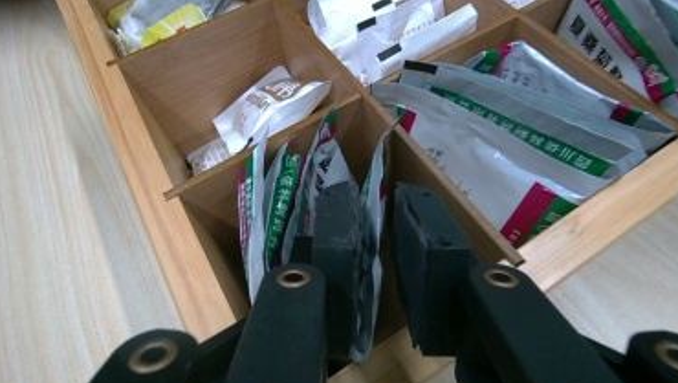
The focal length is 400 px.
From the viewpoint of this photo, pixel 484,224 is 4.2 in away.
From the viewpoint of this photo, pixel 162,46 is 6.1 in away.
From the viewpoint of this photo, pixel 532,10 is 5.9 in away.
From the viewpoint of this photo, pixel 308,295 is 2.5 in away.
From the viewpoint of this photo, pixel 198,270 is 4.2 in away.
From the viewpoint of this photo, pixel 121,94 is 5.6 in away.
